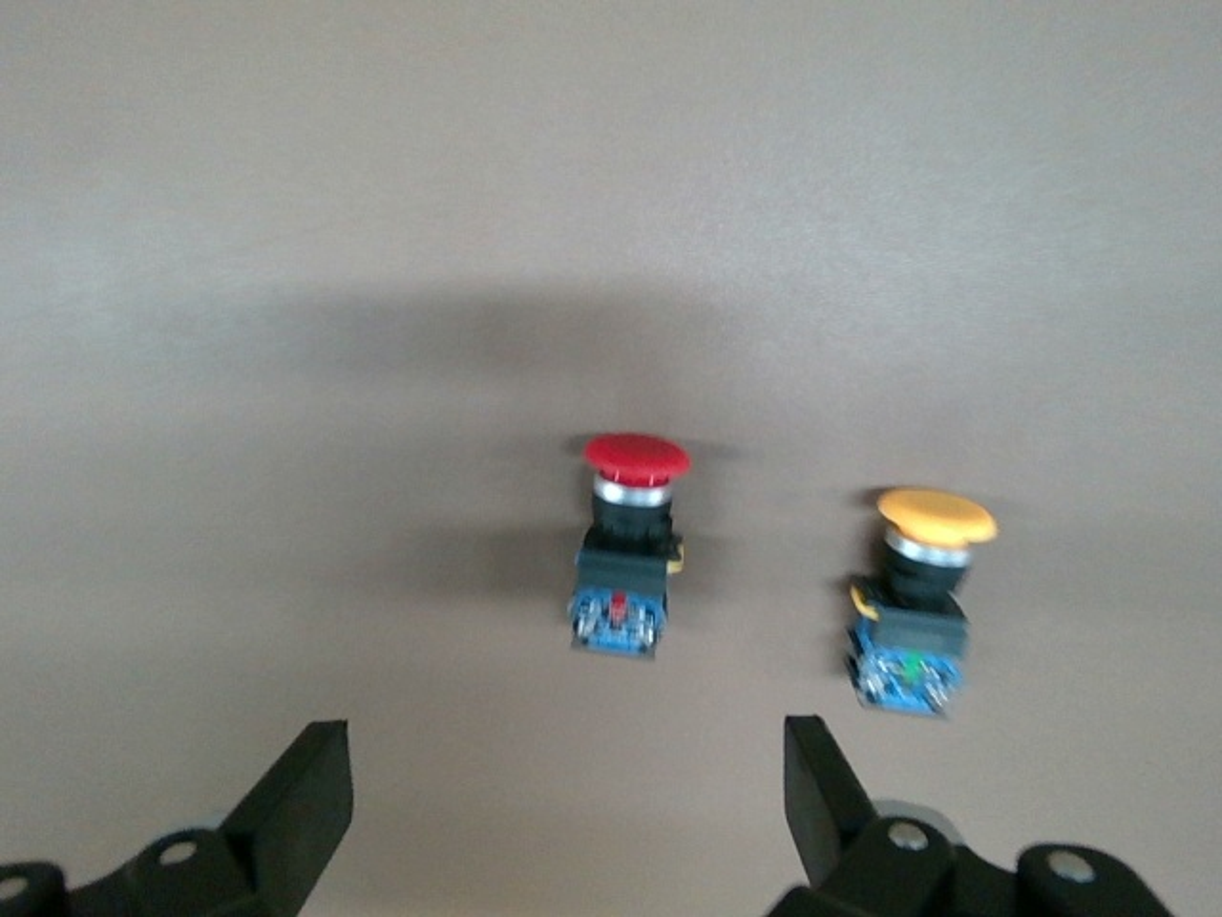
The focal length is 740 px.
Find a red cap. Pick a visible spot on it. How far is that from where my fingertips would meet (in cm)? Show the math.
Where the fingertips would meet: pixel (566, 730), depth ≈ 16.4 cm
Red cap: pixel (634, 459), depth ≈ 26.0 cm
Forward = object depth − fingertip depth = 26.0 − 16.4 = 9.6 cm
Right of the fingertips ≈ 1.8 cm
Down from the fingertips ≈ -6.0 cm
Straight-line distance = √(forward² + right² + down²) = √(9.6² + 1.8² + (-6.0)²) = 11.5 cm
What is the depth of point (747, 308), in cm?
26.8
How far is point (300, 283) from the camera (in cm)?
28.1
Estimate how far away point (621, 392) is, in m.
0.279
